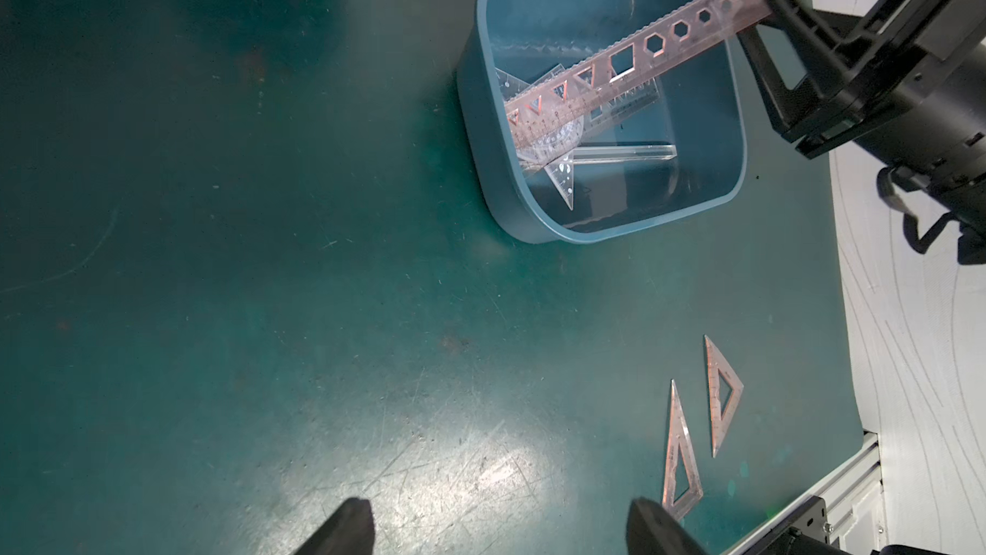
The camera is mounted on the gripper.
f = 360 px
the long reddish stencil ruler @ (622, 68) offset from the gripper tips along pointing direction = 8.6 inches.
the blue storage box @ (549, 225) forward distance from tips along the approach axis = 6.2 inches.
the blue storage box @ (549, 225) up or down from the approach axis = Up.
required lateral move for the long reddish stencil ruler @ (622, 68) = Right.
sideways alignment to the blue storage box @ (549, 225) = 1.1 inches to the right.
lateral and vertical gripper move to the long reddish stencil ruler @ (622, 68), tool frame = 3.1 inches to the right / 4.6 inches up.
